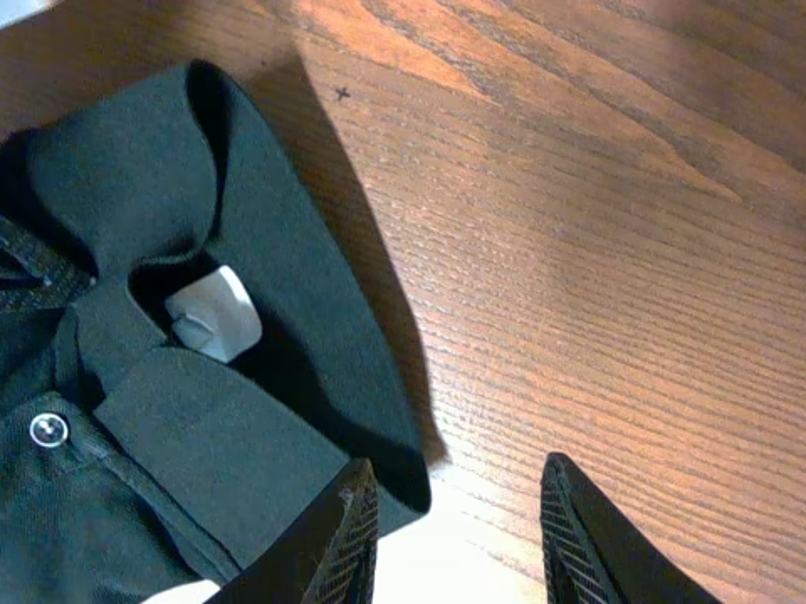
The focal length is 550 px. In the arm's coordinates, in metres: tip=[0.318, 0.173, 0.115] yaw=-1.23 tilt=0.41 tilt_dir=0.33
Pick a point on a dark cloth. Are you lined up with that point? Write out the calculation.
Dark cloth: pixel (151, 187)
Going straight down, the gripper lands at: (455, 381)
Gap right in the image ≈ -0.100 m
Gap up in the image ≈ 0.071 m
Image right, in the arm's axes = (cos(yaw), sin(yaw)) = (cos(-1.23), sin(-1.23)) = (0.334, -0.942)
Image up, in the arm's axes = (-sin(yaw), cos(yaw)) = (0.942, 0.334)
Move = gap right * image right + gap up * image up = -0.100 * (0.334, -0.942) + 0.071 * (0.942, 0.334) = (0.033, 0.118) m
New position = tip + move = (0.318, 0.173) + (0.033, 0.118) = (0.351, 0.291) m
Distance to move = sqrt(0.033^2 + 0.118^2) = 0.123 m
Lined up (within 0.02 m)? 0.123 >= 0.02, so no
